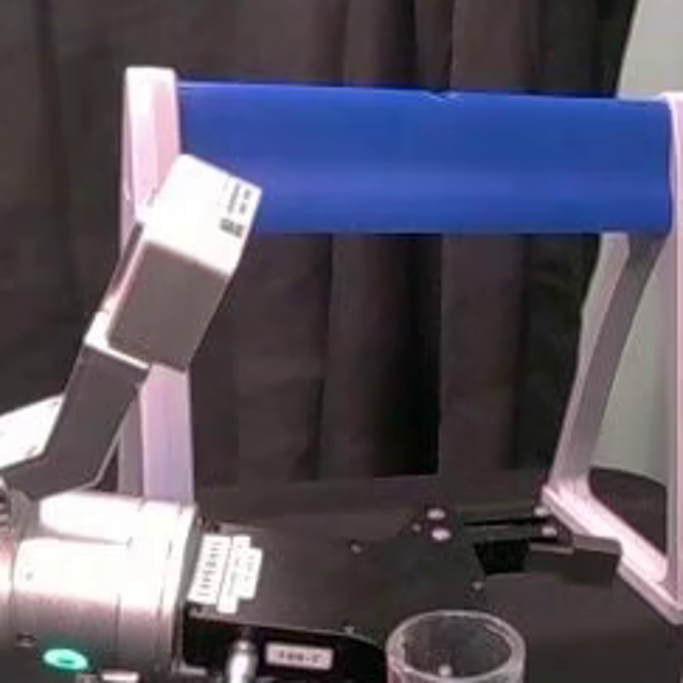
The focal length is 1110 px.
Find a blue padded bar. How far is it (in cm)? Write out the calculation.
Position in the image: (347, 161)
Edges: (422, 230), (426, 90)
Apparent size = √((426 - 422)² + (230 - 90)²) = 140 px
Actual size ≈ 6.7 cm
Distance = focal length · actual size / apparent size = 1110 · 6.7 / 140 = 53.1 cm
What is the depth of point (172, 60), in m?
1.113
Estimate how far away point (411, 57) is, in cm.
100.3
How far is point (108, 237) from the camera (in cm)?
116.2
